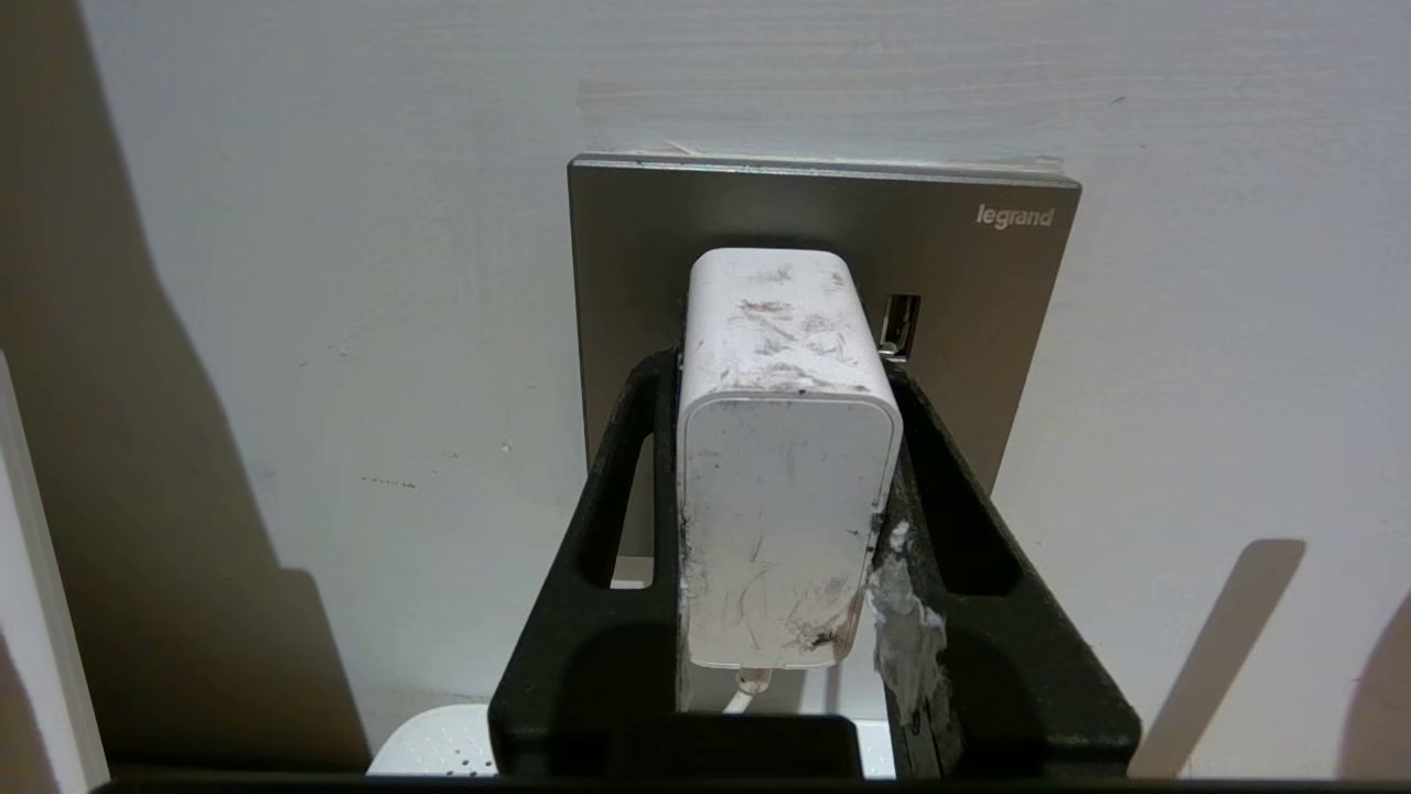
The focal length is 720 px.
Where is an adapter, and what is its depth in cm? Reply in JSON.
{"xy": [785, 464], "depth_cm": 9.7}
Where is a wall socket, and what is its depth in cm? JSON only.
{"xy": [970, 276], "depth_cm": 13.2}
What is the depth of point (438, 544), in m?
0.190
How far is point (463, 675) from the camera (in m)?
0.216
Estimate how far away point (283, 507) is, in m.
0.188
